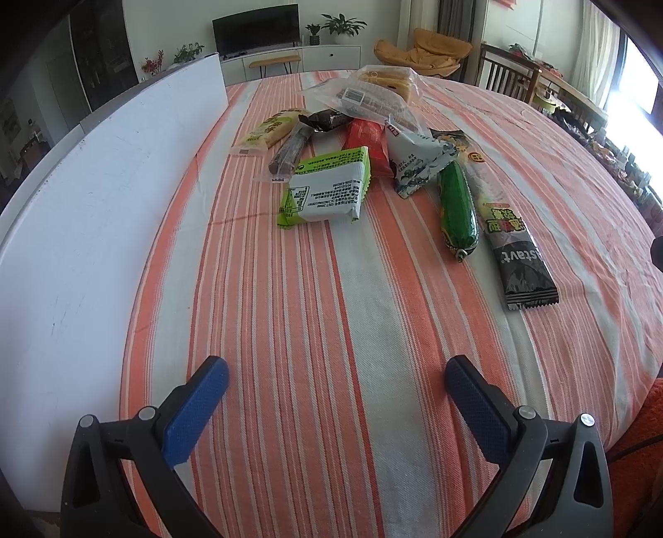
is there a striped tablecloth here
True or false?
True

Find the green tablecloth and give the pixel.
No green tablecloth visible

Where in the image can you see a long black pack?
(512, 248)

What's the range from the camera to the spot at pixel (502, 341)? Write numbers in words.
Twelve centimetres

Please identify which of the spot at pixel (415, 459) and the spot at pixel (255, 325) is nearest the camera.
The spot at pixel (415, 459)

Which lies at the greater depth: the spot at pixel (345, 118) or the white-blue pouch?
The spot at pixel (345, 118)

